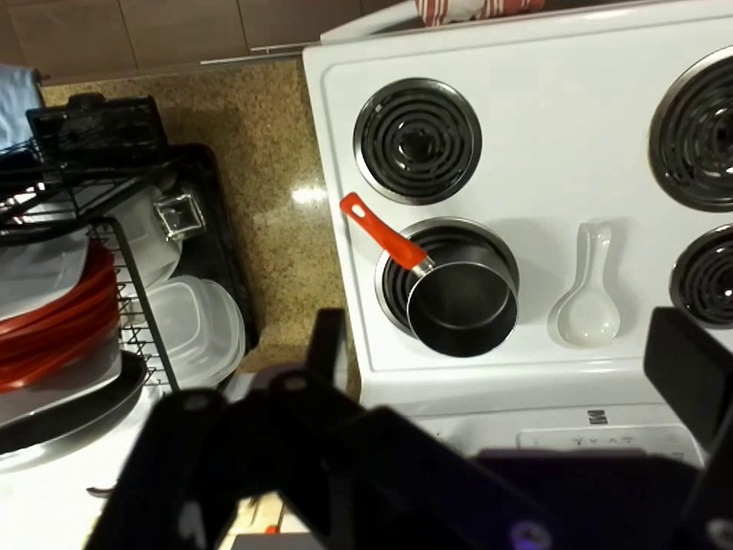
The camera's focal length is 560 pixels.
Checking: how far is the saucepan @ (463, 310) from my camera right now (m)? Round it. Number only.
0.88
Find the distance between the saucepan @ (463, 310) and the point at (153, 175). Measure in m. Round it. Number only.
0.50
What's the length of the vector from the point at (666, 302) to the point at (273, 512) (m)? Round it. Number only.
0.68
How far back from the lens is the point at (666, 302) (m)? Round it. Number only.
0.88
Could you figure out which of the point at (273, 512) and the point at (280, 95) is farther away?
point at (280, 95)
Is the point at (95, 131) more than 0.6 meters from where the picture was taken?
yes
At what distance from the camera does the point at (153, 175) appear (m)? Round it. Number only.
0.79
